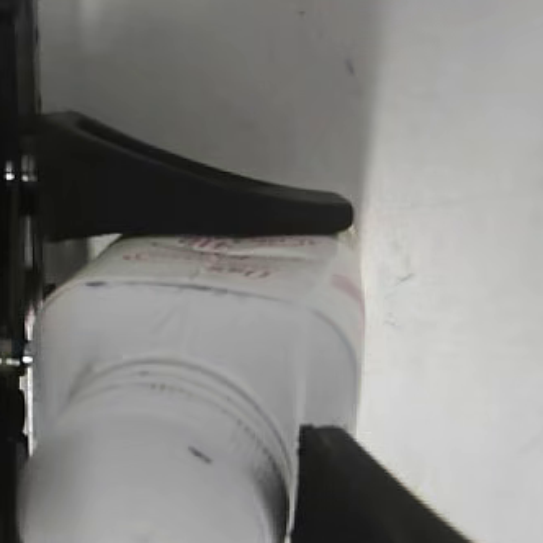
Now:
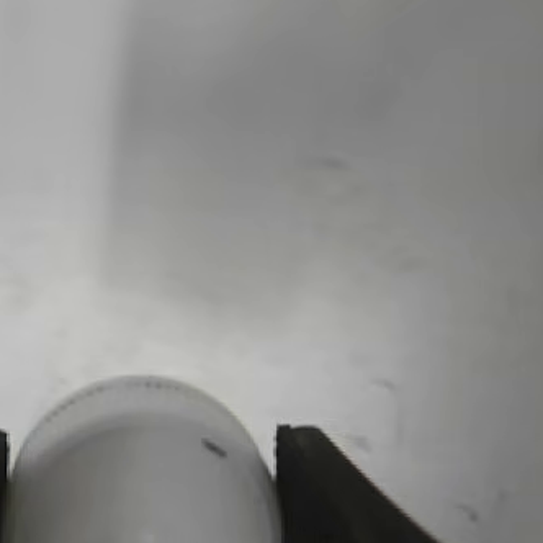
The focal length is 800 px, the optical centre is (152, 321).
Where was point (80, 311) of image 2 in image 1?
out of view
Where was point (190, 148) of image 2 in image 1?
out of view
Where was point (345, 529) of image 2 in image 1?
on the gripper
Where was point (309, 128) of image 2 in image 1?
out of view
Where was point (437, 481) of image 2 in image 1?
out of view
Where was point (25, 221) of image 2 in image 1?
out of view
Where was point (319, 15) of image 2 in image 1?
out of view
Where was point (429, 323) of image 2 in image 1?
out of view
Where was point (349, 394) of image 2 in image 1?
out of view
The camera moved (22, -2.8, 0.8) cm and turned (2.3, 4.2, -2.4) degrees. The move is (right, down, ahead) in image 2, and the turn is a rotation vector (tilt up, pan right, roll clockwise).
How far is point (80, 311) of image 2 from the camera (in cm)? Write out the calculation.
In image 1: out of view, so can't triangulate
Estimated depth ≈ 17.6 cm
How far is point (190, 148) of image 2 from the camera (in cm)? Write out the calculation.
In image 1: out of view, so can't triangulate
Estimated depth ≈ 16.0 cm
